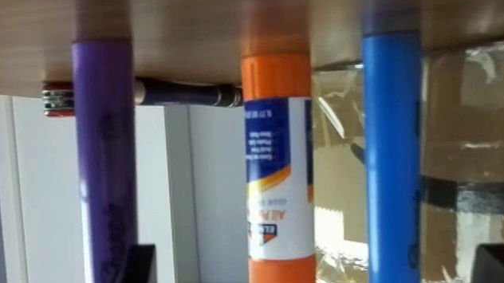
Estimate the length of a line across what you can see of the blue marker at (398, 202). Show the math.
True span: about 1.7 cm
Endpoints: (366, 202), (420, 202)
Span in pixels = 420 - 366 = 54 px
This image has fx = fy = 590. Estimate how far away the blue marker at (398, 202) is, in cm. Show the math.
Distance = focal length * true span / span in pixels = 590 * 1.7 / 54 = 18.6 cm
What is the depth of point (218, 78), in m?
0.30
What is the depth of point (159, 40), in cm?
17.8
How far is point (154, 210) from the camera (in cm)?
242.6
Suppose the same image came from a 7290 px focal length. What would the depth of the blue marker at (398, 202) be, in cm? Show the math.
Distance = focal length * true span / span in pixels = 7290 * 1.7 / 54 = 229.5 cm
